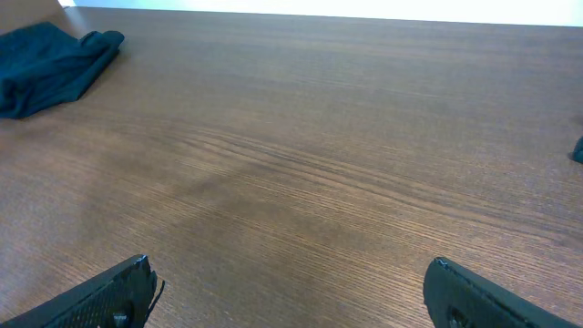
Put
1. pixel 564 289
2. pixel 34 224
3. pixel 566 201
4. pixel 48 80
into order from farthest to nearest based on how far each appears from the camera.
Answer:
pixel 48 80 → pixel 34 224 → pixel 566 201 → pixel 564 289

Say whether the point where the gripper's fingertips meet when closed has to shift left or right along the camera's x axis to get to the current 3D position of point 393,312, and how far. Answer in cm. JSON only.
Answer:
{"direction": "right", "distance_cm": 7.3}

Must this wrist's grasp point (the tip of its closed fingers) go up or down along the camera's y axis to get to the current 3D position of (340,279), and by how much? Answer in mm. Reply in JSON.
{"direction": "down", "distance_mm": 54}

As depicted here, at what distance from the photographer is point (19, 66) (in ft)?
1.729

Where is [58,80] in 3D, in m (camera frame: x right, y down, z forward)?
(-0.370, -0.132, 0.470)

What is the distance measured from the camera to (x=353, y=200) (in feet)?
0.899

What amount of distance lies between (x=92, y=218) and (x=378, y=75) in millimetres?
393

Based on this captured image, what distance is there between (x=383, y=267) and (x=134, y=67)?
531 millimetres

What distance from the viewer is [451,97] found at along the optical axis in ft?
1.197

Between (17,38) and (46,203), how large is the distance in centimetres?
45.5

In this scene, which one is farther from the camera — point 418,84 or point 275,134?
point 418,84

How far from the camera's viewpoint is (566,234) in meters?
0.228

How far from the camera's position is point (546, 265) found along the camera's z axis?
0.701 ft

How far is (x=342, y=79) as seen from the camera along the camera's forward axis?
1.382ft

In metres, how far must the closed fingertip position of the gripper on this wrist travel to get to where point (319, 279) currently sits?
0.144

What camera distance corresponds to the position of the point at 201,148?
1.158 feet

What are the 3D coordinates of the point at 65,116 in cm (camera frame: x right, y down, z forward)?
(-33.7, -7.1, 44.1)

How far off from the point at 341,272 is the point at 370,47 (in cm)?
38.2

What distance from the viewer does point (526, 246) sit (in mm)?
225

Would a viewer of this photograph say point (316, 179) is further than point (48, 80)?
No

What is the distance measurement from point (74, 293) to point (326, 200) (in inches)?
8.97

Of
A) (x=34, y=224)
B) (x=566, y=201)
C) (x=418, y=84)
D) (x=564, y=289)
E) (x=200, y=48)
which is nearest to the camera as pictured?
(x=564, y=289)

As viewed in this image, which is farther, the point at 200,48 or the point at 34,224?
the point at 200,48

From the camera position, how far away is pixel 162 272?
24.5cm

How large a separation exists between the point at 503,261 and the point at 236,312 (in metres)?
0.203

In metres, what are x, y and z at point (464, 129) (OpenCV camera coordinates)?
(0.192, -0.036, 0.322)

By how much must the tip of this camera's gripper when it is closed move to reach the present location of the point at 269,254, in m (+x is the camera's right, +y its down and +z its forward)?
(-0.016, 0.041, 0.151)
